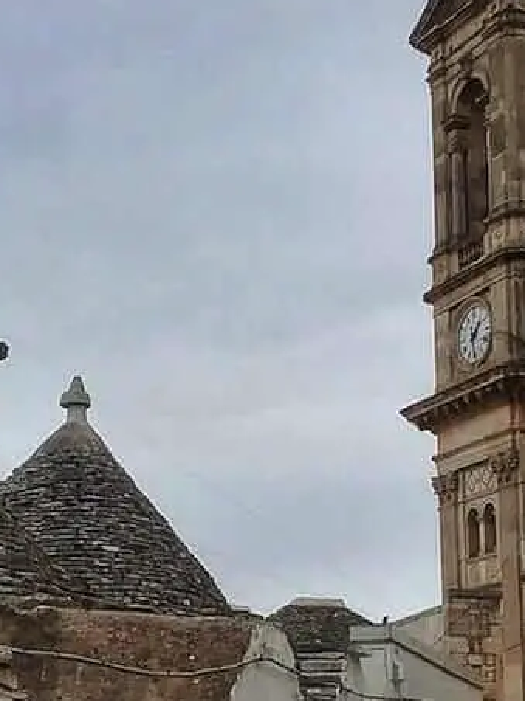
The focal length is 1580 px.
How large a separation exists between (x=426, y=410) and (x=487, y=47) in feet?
29.6

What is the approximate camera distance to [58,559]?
15.4m

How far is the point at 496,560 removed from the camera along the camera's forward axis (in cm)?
3554

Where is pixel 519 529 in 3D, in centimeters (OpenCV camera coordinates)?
(566, 395, 3502)

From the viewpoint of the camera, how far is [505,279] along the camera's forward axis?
121 feet

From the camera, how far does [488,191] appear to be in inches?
1560

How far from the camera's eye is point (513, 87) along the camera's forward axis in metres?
38.6

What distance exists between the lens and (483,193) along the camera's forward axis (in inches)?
1585

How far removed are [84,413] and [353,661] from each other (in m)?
5.39

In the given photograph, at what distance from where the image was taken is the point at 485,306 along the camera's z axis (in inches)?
1483

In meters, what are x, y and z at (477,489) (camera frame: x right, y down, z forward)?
(4.99, 3.23, 36.84)

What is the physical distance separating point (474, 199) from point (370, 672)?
1035 inches

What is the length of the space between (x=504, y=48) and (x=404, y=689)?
25.5 metres

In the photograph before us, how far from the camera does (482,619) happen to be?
34.7m

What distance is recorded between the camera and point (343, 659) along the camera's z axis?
557 inches

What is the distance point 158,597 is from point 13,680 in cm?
788

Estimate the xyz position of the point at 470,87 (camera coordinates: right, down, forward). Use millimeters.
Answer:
(5207, -6589, 40672)

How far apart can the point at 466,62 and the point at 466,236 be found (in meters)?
4.42
